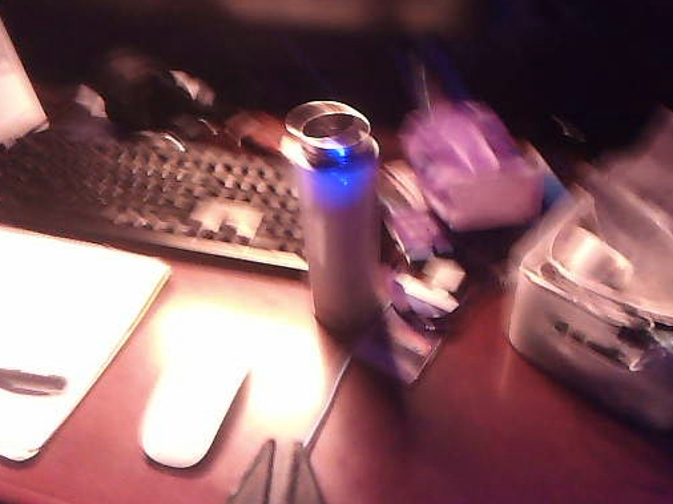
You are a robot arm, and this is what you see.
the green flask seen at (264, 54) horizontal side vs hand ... Can't see any green flask.
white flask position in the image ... (338, 222)
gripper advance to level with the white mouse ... 28.4cm.
